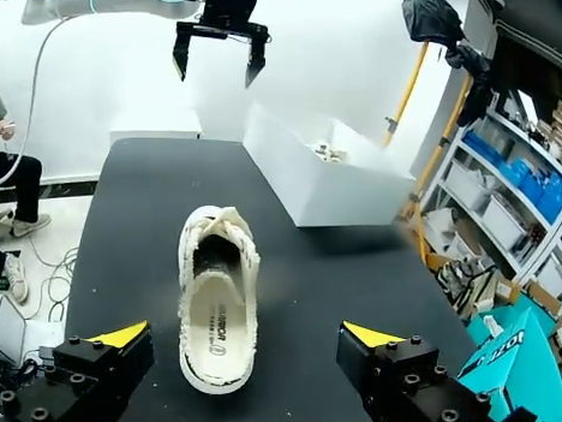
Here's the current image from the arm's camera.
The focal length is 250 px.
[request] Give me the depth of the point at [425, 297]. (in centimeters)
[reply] Depth: 43.1 cm.
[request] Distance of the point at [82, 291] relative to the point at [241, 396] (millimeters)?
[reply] Roughly 234 mm.
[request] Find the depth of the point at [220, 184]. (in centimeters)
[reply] Looks like 51.9 cm.
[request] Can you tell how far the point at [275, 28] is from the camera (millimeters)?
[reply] About 1228 mm from the camera.
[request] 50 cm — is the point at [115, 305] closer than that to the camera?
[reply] yep
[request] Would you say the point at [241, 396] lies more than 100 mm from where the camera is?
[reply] yep
